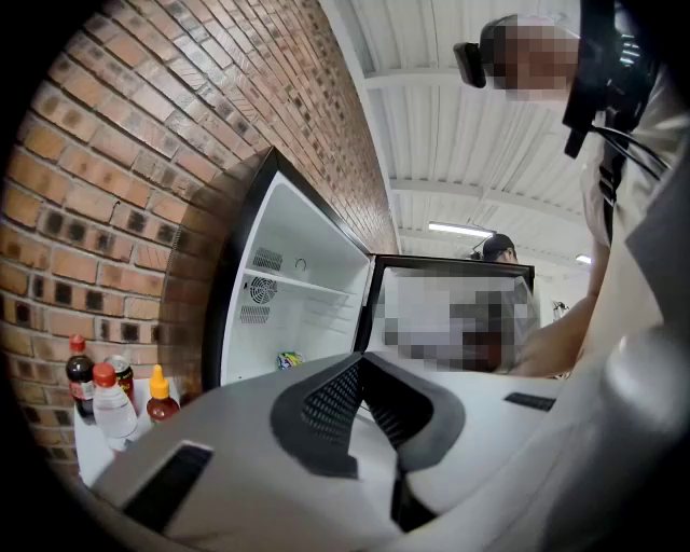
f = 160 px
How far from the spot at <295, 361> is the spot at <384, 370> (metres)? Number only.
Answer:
0.464
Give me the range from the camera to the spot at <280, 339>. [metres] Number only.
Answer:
0.480
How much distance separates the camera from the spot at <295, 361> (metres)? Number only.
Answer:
0.447
